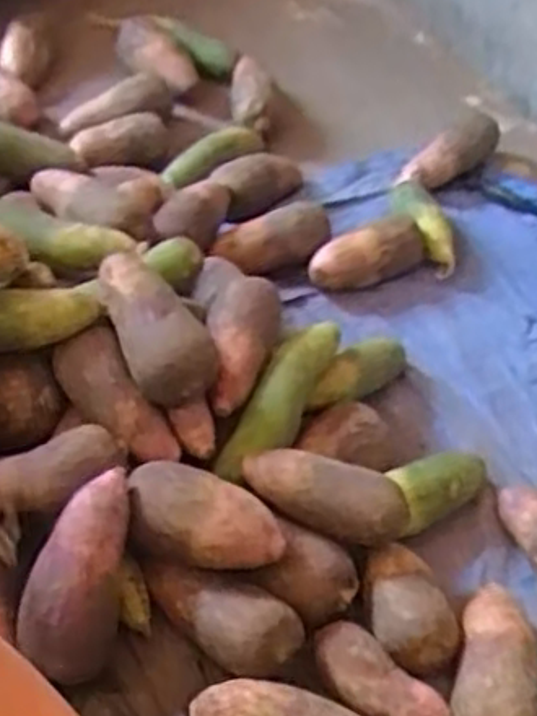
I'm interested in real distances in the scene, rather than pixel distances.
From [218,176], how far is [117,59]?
0.37 m

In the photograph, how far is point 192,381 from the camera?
873mm

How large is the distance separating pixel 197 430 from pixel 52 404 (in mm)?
141

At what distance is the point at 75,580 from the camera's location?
2.576 feet

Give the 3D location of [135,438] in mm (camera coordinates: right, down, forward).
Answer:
(-122, 74, 887)

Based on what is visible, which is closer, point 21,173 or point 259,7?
point 21,173

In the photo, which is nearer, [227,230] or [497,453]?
[497,453]

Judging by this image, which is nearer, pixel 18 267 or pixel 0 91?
pixel 18 267

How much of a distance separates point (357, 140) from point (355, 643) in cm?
95.9

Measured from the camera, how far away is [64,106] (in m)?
1.49

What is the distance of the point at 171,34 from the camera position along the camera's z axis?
145.1 centimetres

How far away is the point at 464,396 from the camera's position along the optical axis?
1.14 m

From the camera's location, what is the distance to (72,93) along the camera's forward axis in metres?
1.48

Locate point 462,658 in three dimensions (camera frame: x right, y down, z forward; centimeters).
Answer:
(16.8, 26.1, 84.5)

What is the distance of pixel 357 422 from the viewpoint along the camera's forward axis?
0.97 m

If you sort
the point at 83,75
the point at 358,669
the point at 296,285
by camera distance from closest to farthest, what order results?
the point at 358,669 → the point at 296,285 → the point at 83,75

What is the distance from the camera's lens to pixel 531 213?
1.33m

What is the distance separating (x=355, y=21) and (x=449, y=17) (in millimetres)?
146

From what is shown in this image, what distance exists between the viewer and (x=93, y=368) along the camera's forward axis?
35.18 inches

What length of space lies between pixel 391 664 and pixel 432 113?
1042 millimetres

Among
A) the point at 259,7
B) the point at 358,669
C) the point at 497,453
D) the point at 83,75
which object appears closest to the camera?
the point at 358,669

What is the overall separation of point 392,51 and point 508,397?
26.71 inches

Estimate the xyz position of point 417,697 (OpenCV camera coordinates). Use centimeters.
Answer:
(12.5, 28.5, 81.1)
